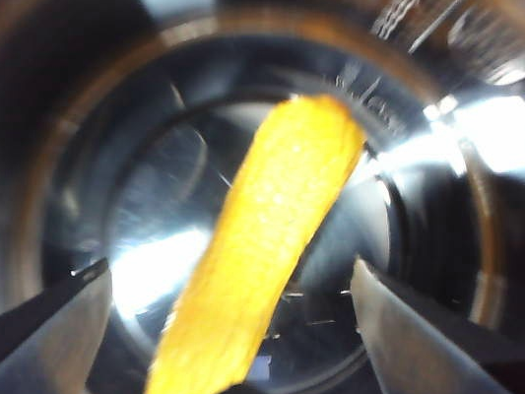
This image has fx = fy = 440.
> The gripper tips — how far from the corn located at column 255, row 255 (cm)? Tell me briefly.
Close to 1.5cm.
